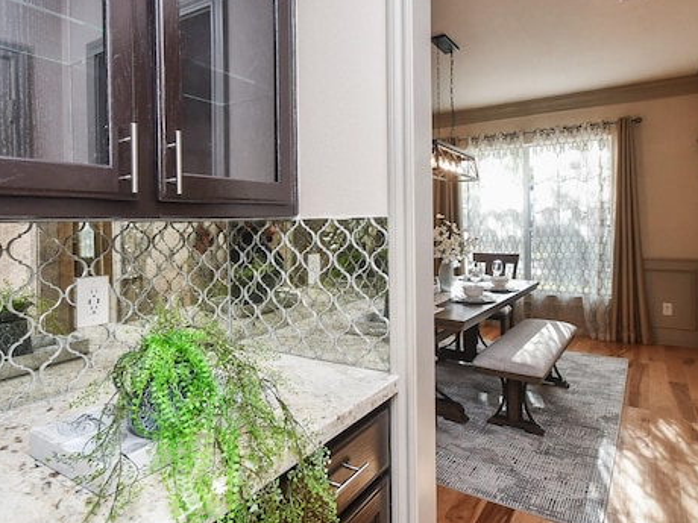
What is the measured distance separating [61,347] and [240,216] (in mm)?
548

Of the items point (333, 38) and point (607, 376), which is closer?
point (333, 38)

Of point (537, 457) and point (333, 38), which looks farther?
point (537, 457)

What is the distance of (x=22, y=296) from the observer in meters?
1.07

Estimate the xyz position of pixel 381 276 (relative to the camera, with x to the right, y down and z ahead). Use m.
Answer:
(0.09, 0.04, 1.35)

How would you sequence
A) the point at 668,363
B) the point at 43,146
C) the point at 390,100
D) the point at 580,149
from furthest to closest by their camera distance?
the point at 580,149
the point at 668,363
the point at 390,100
the point at 43,146

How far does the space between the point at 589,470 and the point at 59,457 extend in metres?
2.60

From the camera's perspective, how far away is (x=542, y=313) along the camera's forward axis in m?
5.68

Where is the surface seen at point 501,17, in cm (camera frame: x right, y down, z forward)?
(106, -172, 337)

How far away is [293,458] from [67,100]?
2.58 feet

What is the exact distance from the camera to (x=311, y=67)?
4.51ft

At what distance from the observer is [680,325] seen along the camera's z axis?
5127mm

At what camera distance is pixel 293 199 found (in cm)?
136

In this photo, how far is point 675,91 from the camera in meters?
4.91

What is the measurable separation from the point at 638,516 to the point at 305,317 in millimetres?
1851

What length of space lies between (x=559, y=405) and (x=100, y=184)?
136 inches

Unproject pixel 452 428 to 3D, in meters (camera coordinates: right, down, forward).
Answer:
(0.65, 1.05, 3.09)

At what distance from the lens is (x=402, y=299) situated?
133cm

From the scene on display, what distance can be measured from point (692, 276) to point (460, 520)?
4.25m

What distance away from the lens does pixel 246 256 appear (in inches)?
63.7

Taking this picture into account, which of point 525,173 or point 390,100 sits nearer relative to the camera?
point 390,100

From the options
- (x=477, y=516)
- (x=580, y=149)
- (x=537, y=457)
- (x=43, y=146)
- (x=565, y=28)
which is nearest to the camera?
(x=43, y=146)

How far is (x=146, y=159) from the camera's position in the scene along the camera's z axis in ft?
3.01
